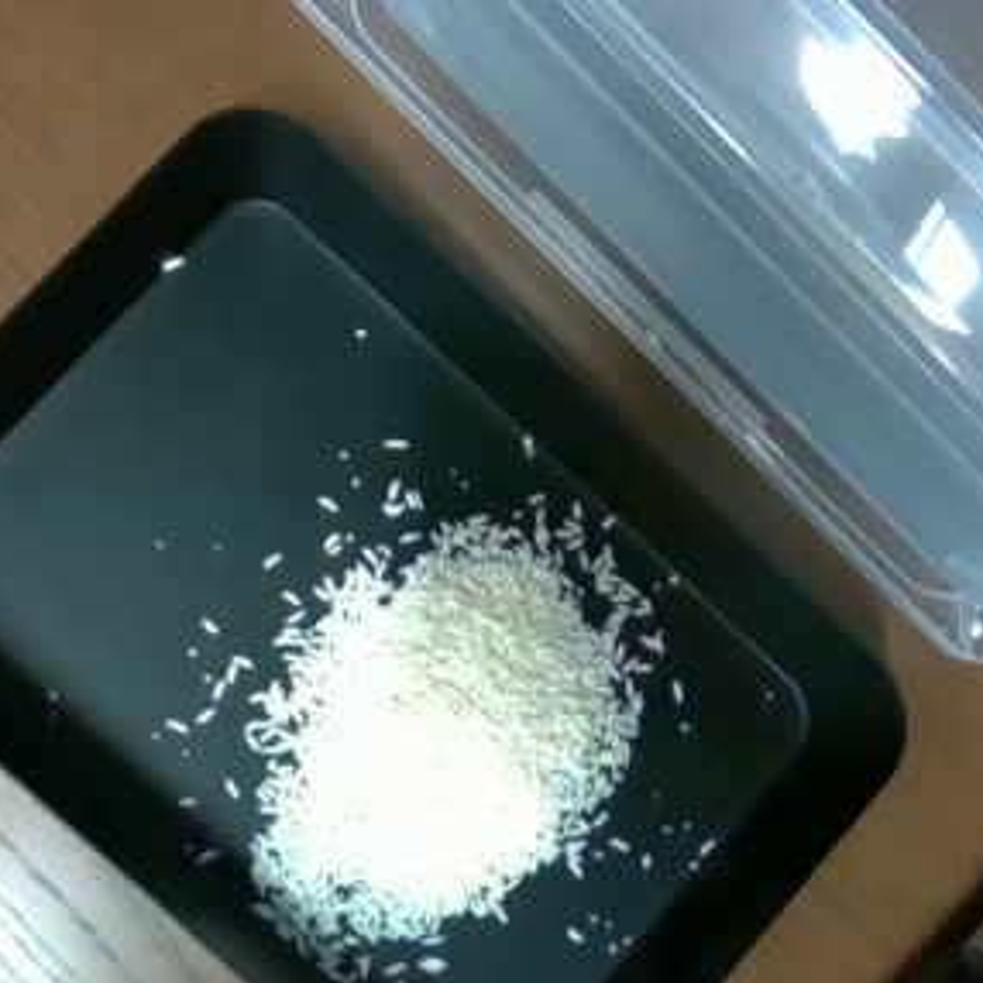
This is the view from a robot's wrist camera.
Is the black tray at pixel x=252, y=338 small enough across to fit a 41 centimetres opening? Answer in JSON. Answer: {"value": true}
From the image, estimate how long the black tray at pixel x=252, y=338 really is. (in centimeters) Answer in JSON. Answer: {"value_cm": 29}
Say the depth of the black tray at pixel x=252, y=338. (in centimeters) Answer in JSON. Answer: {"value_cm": 35}
